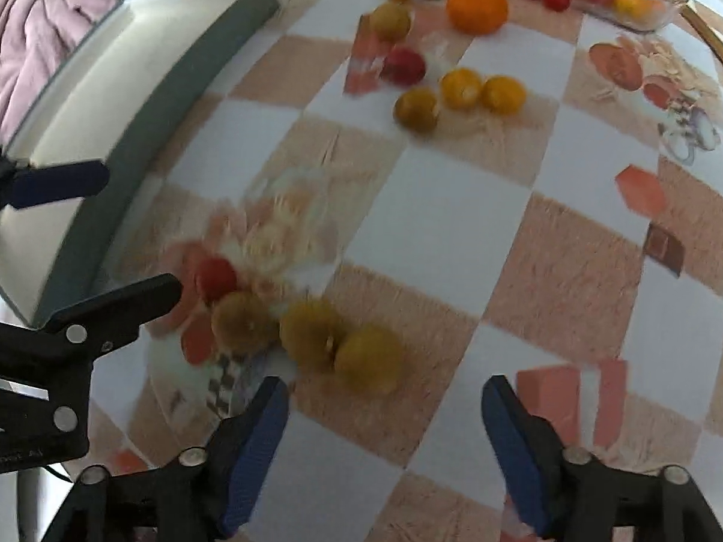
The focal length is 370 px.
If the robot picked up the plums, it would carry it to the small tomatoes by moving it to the left in the frame.
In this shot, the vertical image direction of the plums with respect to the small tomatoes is down.
